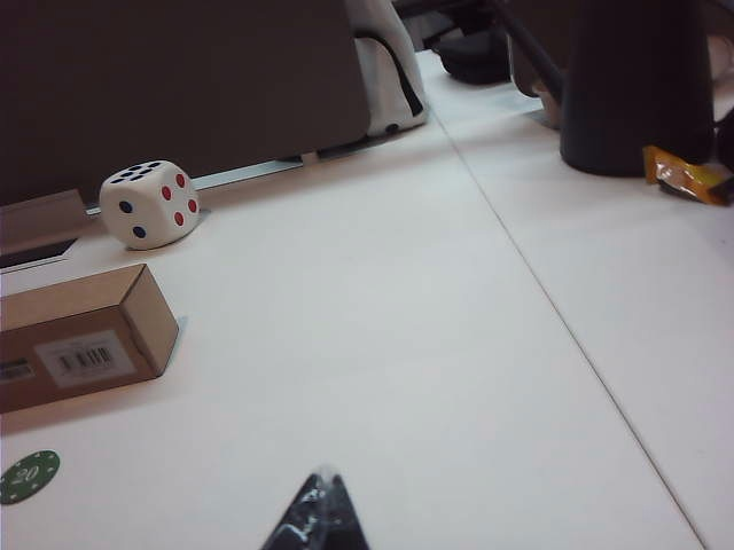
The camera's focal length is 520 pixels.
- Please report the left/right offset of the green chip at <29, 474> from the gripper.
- The TCP must translate sideways to align with the green chip at <29, 474>, by 21.2 centimetres to the left.
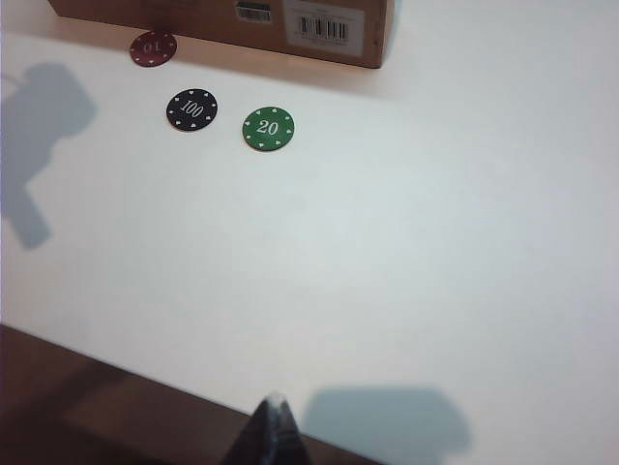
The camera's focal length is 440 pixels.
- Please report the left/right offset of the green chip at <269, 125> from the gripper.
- The TCP must translate sideways to align with the green chip at <269, 125>, by 3.0 centimetres to the left.
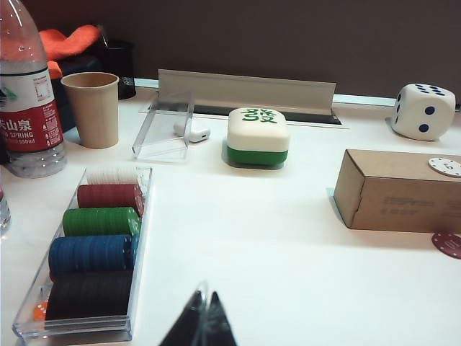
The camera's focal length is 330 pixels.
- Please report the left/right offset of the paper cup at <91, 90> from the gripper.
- The TCP must translate sideways to align with the paper cup at <91, 90>, by 18.2 centimetres to the left.
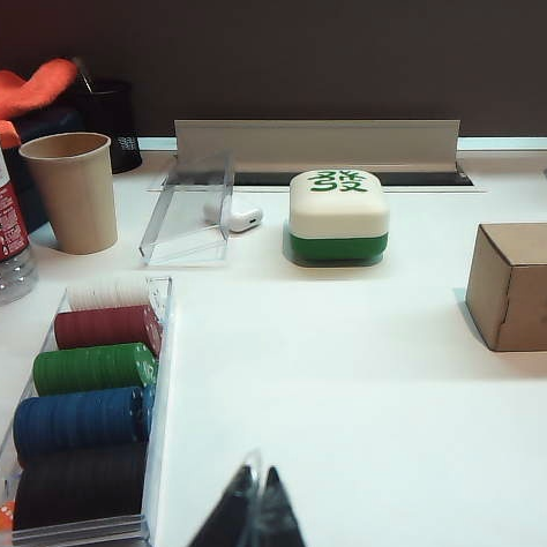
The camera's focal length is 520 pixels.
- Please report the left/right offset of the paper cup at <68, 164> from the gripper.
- The TCP must translate sideways to align with the paper cup at <68, 164>, by 19.0 centimetres to the left.
